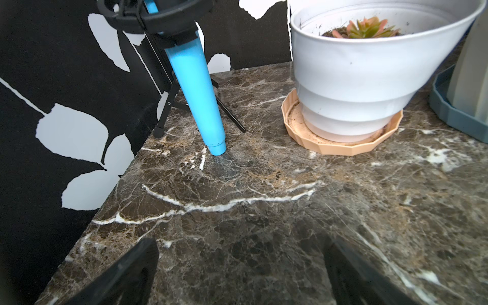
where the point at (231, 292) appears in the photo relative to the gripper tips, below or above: Below
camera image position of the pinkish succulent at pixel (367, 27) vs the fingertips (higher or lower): Higher
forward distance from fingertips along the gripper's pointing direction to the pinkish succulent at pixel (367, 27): 12.9 cm
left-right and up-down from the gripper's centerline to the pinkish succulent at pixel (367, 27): Right: 12.1 cm and up: 11.0 cm
